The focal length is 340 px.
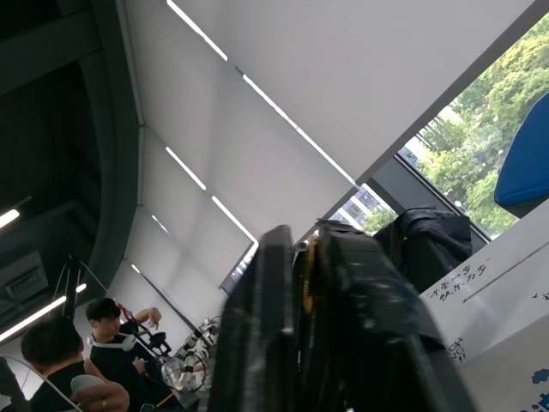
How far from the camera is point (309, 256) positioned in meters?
0.082

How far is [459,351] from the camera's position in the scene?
190 mm

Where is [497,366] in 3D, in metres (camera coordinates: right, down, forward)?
(0.111, 0.078, 0.163)

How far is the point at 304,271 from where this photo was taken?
0.080 m

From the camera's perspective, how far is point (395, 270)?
7.1 centimetres

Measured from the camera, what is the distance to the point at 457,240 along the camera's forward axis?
83.6 centimetres

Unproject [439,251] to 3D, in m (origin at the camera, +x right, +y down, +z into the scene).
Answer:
(0.409, 0.108, 0.812)

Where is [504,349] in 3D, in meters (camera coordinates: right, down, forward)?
(0.112, 0.069, 0.160)

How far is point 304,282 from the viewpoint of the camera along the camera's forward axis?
0.261 feet

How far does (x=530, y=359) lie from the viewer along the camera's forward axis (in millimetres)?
155

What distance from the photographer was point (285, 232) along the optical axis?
87mm

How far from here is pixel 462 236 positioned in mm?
844
